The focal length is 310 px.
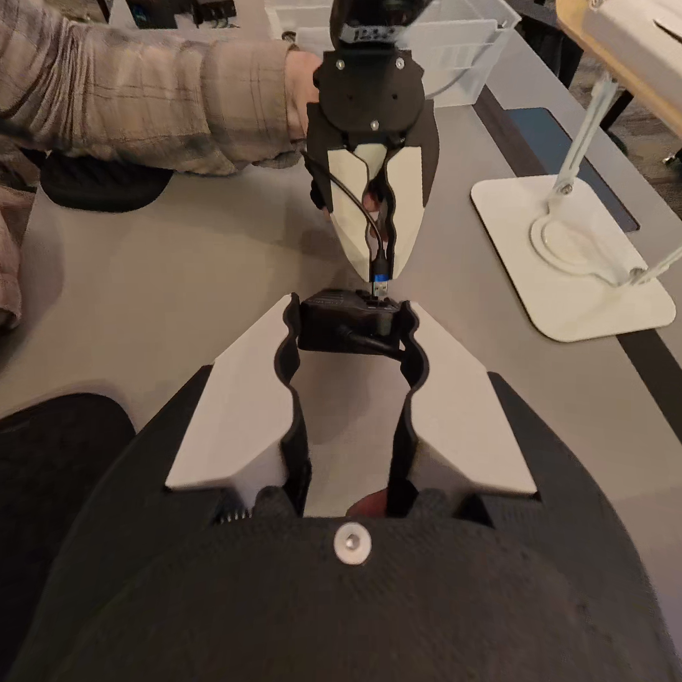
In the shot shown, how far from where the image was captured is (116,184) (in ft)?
1.109

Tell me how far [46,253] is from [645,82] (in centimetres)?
53.4

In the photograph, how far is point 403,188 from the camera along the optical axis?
0.710 feet

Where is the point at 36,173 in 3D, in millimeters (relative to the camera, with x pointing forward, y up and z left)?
(1283, 688, 1240)

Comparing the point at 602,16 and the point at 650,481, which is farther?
the point at 650,481

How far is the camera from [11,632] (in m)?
0.191

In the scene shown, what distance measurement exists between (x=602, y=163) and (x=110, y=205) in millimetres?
628

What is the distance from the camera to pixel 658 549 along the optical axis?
0.762 ft

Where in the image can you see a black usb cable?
(381, 261)

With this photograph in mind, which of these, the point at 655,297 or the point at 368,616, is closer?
the point at 368,616

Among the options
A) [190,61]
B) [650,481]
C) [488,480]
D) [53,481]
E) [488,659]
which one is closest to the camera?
[488,659]

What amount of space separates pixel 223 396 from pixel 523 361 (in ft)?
0.956

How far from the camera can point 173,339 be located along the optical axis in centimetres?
28.8

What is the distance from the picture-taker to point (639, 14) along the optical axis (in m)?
0.198

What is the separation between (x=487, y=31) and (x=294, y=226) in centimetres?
34.5

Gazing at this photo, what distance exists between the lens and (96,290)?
0.305 metres

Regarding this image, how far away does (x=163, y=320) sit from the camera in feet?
0.966

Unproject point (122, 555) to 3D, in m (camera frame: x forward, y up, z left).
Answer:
(0.054, -0.035, 0.036)
